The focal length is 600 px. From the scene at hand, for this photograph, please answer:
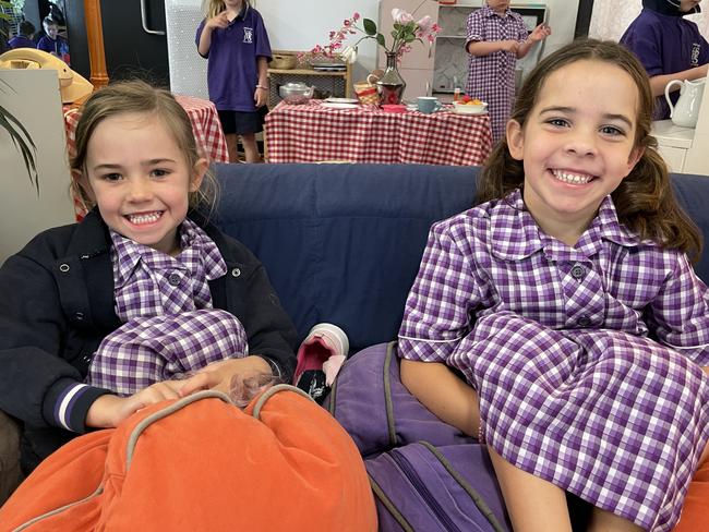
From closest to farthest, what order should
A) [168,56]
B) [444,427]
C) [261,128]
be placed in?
[444,427] → [261,128] → [168,56]

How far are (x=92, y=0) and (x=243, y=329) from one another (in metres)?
3.55

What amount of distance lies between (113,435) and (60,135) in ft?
3.68

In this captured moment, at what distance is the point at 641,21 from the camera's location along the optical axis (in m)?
2.53

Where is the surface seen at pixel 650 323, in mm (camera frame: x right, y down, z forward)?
(575, 111, 1162)

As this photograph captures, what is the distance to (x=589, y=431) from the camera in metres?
0.83

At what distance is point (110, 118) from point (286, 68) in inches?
165

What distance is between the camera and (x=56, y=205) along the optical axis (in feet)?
5.25

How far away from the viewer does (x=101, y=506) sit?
687 millimetres

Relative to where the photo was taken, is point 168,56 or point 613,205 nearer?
point 613,205

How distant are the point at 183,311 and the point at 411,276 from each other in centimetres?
52

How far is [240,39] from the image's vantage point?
3609 millimetres

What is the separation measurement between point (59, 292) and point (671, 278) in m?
1.09

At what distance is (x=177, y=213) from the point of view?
1092mm

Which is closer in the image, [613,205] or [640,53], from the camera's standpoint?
[613,205]

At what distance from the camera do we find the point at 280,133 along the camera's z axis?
8.90 feet

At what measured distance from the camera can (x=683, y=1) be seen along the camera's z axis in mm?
2459

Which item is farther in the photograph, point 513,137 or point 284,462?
point 513,137

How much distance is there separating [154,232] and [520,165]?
2.49 feet

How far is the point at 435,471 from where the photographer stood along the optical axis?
915 millimetres

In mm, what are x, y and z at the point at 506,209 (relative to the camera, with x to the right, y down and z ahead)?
(298, -110, 1172)

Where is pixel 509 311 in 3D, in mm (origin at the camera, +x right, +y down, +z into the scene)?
(286, 83, 1102)

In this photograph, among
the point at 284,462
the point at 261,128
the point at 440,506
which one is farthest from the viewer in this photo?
the point at 261,128
